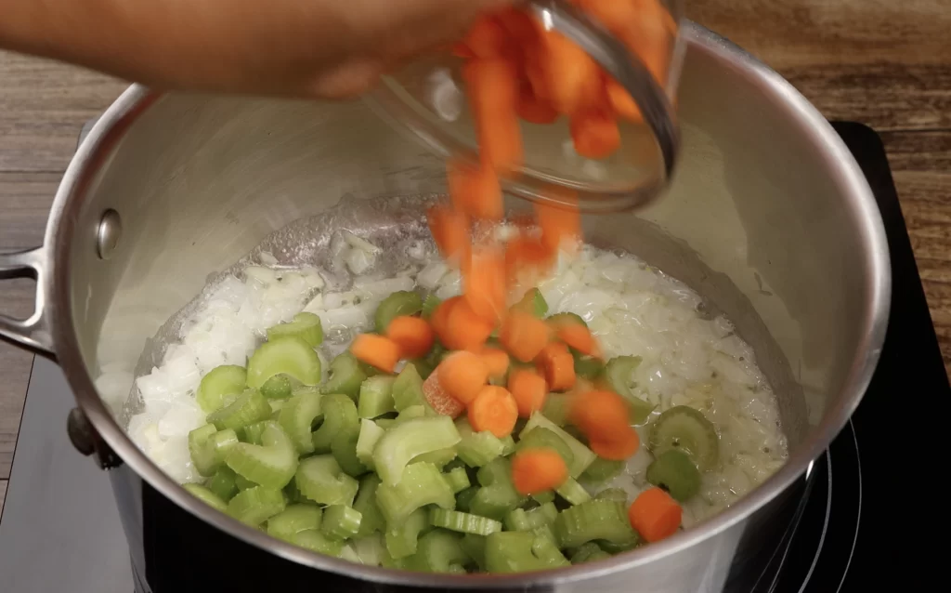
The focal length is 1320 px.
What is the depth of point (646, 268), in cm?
54.9
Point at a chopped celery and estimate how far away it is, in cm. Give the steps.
Location: (411, 444)
Edge pixels: (375, 466), (451, 421)
Size in pixels = √((451 - 375)² + (466 - 421)²) = 88 px
Physical size ≈ 2.9 cm
Distance from the camera = focal length × physical size / size in pixels = 1320 × 2.9 / 88 = 43.5 cm
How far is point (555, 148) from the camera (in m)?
0.45
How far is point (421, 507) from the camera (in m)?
0.43
